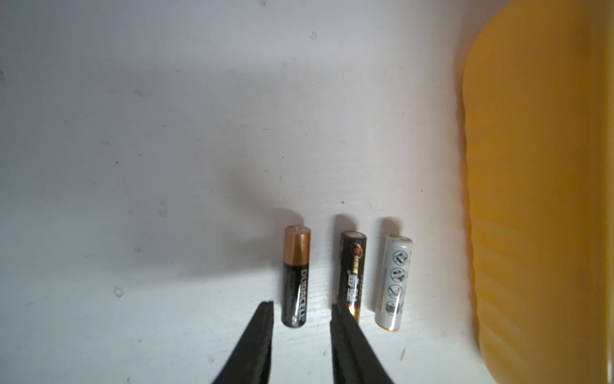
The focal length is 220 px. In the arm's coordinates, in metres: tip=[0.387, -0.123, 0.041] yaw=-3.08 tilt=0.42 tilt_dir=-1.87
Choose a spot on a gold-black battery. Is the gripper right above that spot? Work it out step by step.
Gold-black battery: at (352, 245)
Spot straight below the gripper: (299, 290)
Error right in the image: about 0.028 m
Error up in the image: about 0.020 m
Image right, in the arm's axes = (cos(yaw), sin(yaw)) = (cos(-3.08), sin(-3.08)) = (-0.998, -0.062)
Image up, in the arm's axes = (-sin(yaw), cos(yaw)) = (0.062, -0.998)
Move = error right * image right + error up * image up = 0.028 * (-0.998, -0.062) + 0.020 * (0.062, -0.998) = (-0.027, -0.022) m
Target = tip + move = (0.387, -0.123) + (-0.027, -0.022) = (0.360, -0.145) m
Length of the move = sqrt((-0.027)^2 + (-0.022)^2) = 0.035 m
Lined up (within 0.02 m)? 0.035 >= 0.02, so no
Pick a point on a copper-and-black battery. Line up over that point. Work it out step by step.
Copper-and-black battery: at (297, 236)
Spot straight below the gripper: (299, 290)
Error right in the image: about -0.001 m
Error up in the image: about 0.026 m
Image right, in the arm's axes = (cos(yaw), sin(yaw)) = (cos(-3.08), sin(-3.08)) = (-0.998, -0.062)
Image up, in the arm's axes = (-sin(yaw), cos(yaw)) = (0.062, -0.998)
Move = error right * image right + error up * image up = -0.001 * (-0.998, -0.062) + 0.026 * (0.062, -0.998) = (0.003, -0.026) m
Target = tip + move = (0.387, -0.123) + (0.003, -0.026) = (0.390, -0.149) m
Length of the move = sqrt(0.003^2 + (-0.026)^2) = 0.026 m
Lined up already (within 0.02 m)? 0.026 >= 0.02, so no
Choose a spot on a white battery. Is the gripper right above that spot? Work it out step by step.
White battery: at (397, 247)
Spot straight below the gripper: (299, 290)
Error right in the image: about 0.053 m
Error up in the image: about 0.019 m
Image right, in the arm's axes = (cos(yaw), sin(yaw)) = (cos(-3.08), sin(-3.08)) = (-0.998, -0.062)
Image up, in the arm's axes = (-sin(yaw), cos(yaw)) = (0.062, -0.998)
Move = error right * image right + error up * image up = 0.053 * (-0.998, -0.062) + 0.019 * (0.062, -0.998) = (-0.052, -0.022) m
Target = tip + move = (0.387, -0.123) + (-0.052, -0.022) = (0.335, -0.145) m
Length of the move = sqrt((-0.052)^2 + (-0.022)^2) = 0.056 m
Lined up (within 0.02 m)? 0.056 >= 0.02, so no
